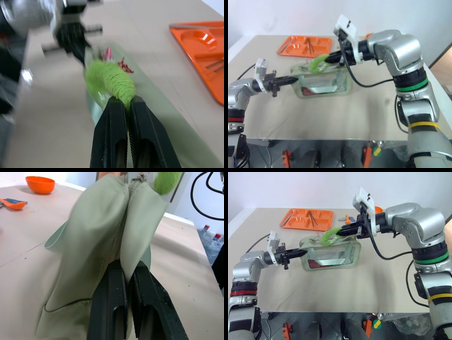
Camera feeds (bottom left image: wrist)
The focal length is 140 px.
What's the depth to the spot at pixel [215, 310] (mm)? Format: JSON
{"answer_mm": 240}
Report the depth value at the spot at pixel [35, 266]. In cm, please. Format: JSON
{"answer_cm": 23.4}
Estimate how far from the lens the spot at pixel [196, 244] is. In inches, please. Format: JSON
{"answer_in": 18.4}
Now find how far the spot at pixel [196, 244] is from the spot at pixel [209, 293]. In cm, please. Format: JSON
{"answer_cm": 24.0}
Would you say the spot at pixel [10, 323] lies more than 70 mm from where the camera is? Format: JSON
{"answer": true}
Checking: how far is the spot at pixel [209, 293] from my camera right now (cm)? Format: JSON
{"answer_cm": 27.5}
